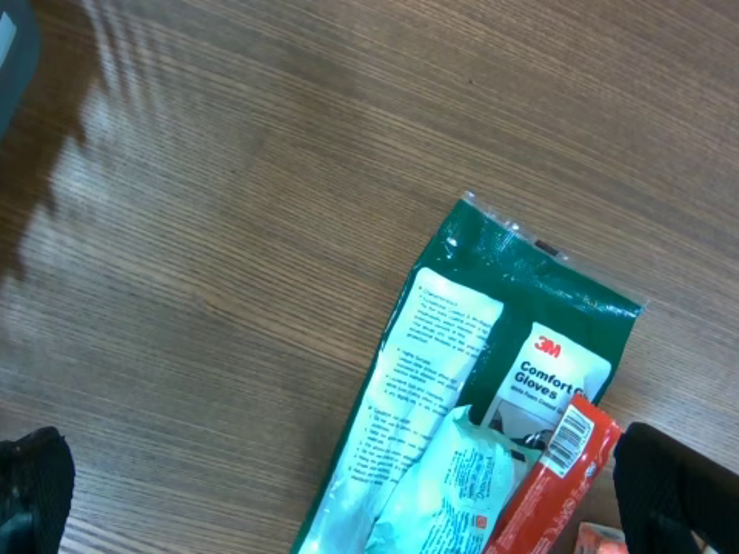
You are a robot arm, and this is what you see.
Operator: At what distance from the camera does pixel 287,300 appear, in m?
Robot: 0.266 m.
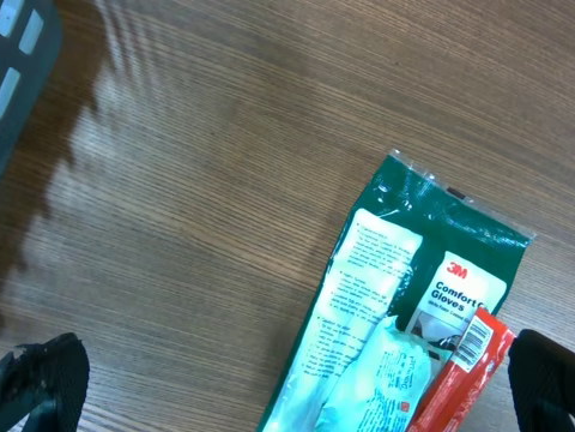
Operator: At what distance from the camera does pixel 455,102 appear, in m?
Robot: 0.285 m.
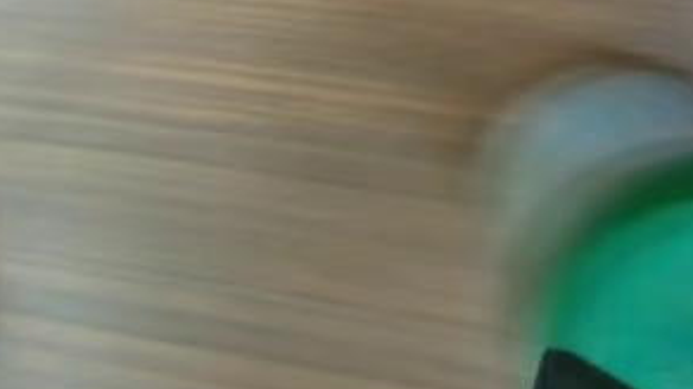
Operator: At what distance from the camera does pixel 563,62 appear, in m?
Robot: 0.209 m.
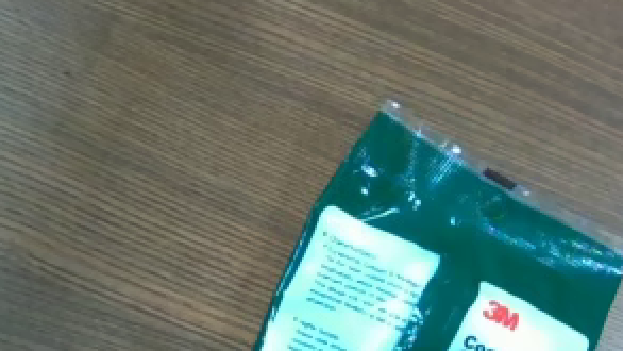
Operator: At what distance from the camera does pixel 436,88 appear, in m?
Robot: 0.297 m.
